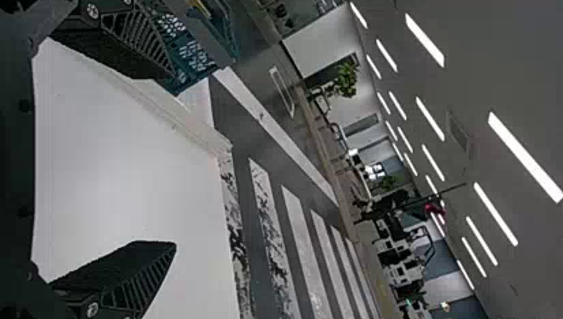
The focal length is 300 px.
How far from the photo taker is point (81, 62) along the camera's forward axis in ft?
1.387

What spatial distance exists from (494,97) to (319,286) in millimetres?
3119

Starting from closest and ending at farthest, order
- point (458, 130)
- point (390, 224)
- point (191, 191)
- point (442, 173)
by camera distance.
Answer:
point (191, 191), point (458, 130), point (442, 173), point (390, 224)

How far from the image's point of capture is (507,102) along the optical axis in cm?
337.2

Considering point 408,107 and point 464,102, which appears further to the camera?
point 408,107

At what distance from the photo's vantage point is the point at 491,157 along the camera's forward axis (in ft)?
14.760

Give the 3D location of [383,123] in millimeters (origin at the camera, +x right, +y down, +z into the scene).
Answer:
(4158, -1473, 12011)

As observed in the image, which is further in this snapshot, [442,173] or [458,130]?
[442,173]

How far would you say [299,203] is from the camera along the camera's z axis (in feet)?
12.681

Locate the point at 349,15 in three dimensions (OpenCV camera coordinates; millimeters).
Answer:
(2346, -4961, 10119)

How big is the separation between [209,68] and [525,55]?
334.0 cm

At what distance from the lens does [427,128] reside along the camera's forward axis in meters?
7.512

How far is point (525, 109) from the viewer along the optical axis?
10.167 ft

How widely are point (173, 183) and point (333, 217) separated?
17.069 feet

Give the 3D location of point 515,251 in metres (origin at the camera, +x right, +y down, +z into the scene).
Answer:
(4.234, 1.664, 5.288)

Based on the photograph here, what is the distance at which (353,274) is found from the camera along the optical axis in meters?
4.955

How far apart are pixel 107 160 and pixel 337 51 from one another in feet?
37.341

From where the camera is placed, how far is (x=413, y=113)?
822.2cm

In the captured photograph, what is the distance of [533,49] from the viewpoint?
101.91 inches

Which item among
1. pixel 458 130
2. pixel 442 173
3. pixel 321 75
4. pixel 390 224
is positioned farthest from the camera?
pixel 321 75

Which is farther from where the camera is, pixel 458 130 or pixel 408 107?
pixel 408 107

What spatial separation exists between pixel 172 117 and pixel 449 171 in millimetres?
8035

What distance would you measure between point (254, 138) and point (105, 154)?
2.981m
